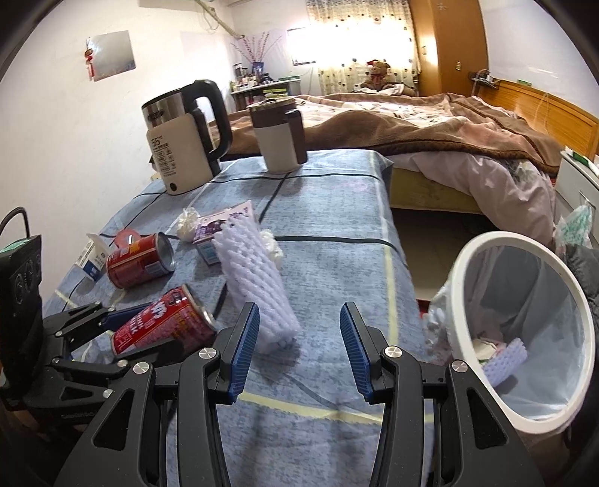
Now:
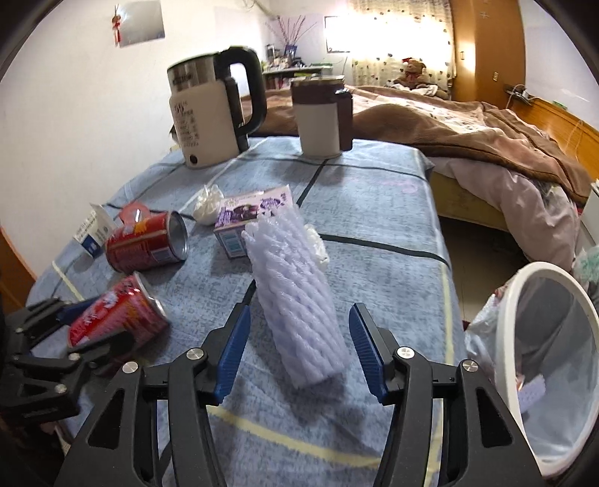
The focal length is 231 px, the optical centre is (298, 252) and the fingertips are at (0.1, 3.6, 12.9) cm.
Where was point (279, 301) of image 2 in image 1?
[240, 285]
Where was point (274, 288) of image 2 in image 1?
[236, 276]
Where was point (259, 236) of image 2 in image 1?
[224, 240]
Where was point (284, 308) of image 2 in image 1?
[244, 290]
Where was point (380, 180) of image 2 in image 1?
[334, 184]
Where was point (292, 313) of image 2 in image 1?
[249, 292]
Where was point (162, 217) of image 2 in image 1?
[151, 237]
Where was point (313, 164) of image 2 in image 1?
[276, 179]
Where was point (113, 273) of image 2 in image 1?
[114, 290]
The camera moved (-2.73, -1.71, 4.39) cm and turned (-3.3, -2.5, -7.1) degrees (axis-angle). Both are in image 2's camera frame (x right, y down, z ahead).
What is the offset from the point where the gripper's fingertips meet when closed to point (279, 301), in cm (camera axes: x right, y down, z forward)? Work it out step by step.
Match in image 1: (240, 285)
Lens distortion: small
Corrected for the turn = (240, 285) rotated by (3.3, 2.5, 7.1) degrees = (248, 265)
Parallax in y = 265 - 301 = -36 px
Pixels from centre = 265 - 252 = 13 px
Depth = (focal length × move down - pixels from centre × move ahead) / parallax = (231 × (-1.71) - 13 × 4.39) / (-36) = (-395.01 - 57.07) / (-36) = -452.08 / (-36) = 12.6 cm
Right of the camera = (x - centre x) × depth / focal length = (279 - 298) × 12.6 / 231 = -1.0 cm
Down from the camera = (y - centre y) × depth / focal length = (301 - 252) × 12.6 / 231 = 2.7 cm
From the fingertips = (right, down, depth) - fingertips = (-1.0, 2.7, 12.6) - (0.1, 3.6, 12.9) = (-1.1, -0.9, -0.3) cm
Would closing now pinch that exact spot? yes
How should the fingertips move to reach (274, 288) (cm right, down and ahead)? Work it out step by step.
Match in image 1: (236, 276)
Lens distortion: small
Corrected for the turn = (236, 276) rotated by (3.3, 2.5, 7.1) degrees = (245, 255)
Parallax in y = 255 - 288 = -33 px
Pixels from centre = 255 - 252 = 3 px
Depth = (focal length × move down - pixels from centre × move ahead) / parallax = (231 × (-1.71) - 3 × 4.39) / (-33) = (-395.01 - 13.17) / (-33) = -408.18 / (-33) = 12.4 cm
Right of the camera = (x - centre x) × depth / focal length = (274 - 298) × 12.4 / 231 = -1.3 cm
Down from the camera = (y - centre y) × depth / focal length = (288 - 252) × 12.4 / 231 = 1.9 cm
From the fingertips = (right, down, depth) - fingertips = (-1.3, 1.9, 12.4) - (0.1, 3.6, 12.9) = (-1.4, -1.7, -0.5) cm
Would closing now pinch that exact spot? maybe
